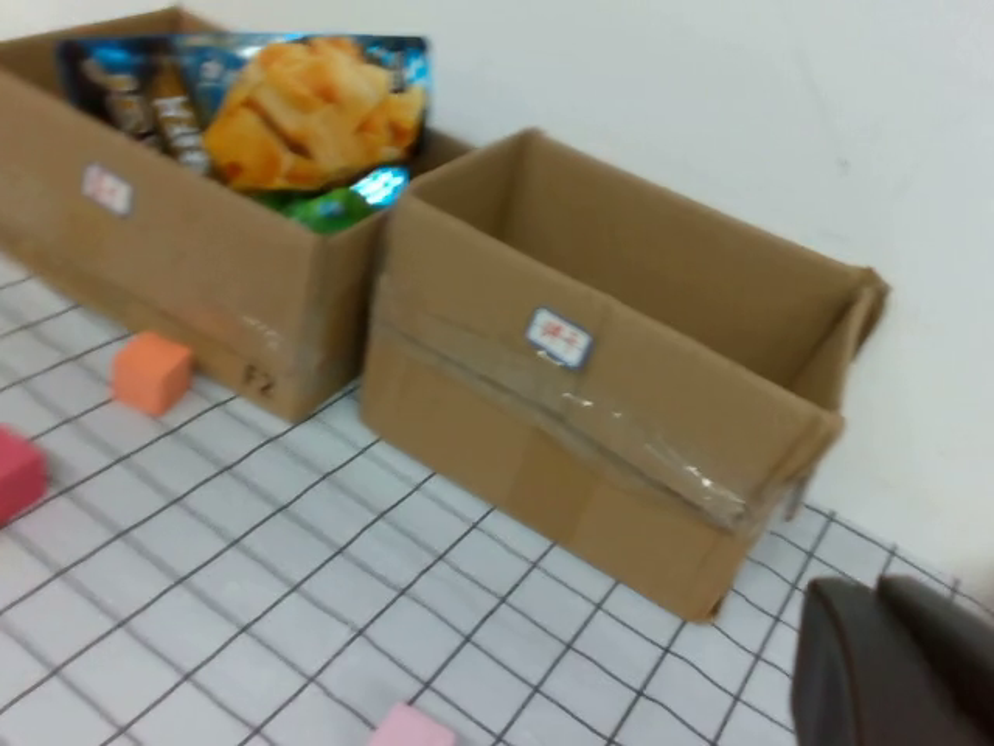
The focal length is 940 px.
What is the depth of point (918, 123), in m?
0.574
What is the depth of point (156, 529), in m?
0.556
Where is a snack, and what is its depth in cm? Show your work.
Location: (298, 112)
Edge pixels: (86, 108), (424, 115)
Span in pixels = √((424 − 86)² + (115 − 108)²) = 338 px
Real span ≈ 21.8 cm
Distance from the camera = focal length × real span / span in pixels = 940 × 21.8 / 338 = 60.6 cm
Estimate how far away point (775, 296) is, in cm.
64.2
